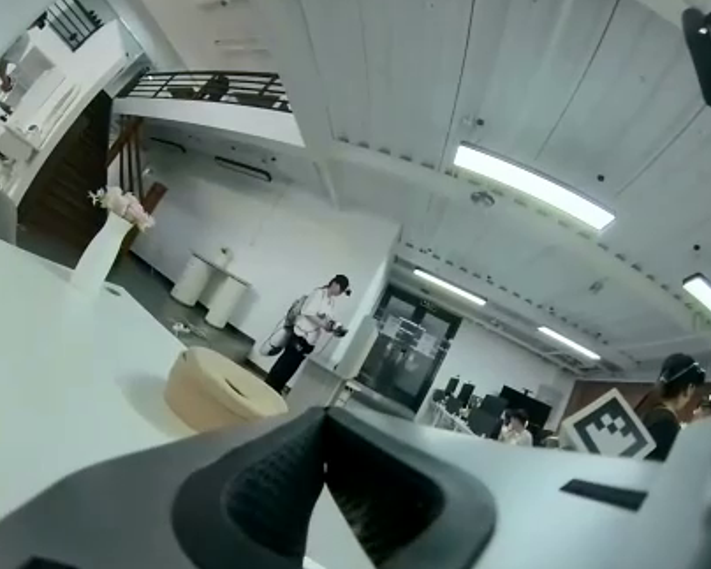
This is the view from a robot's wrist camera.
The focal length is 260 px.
- 3D distance between the spot at pixel (535, 76) and the spot at pixel (257, 50): 5.9 metres
- distance camera to the spot at pixel (88, 349): 0.3 metres
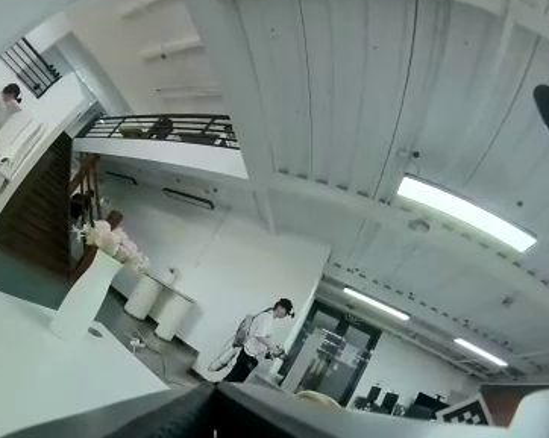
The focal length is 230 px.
- 3D distance between the spot at pixel (158, 158) and the spot at pixel (184, 290): 2.2 metres
- distance camera to the spot at pixel (194, 208): 4.2 metres
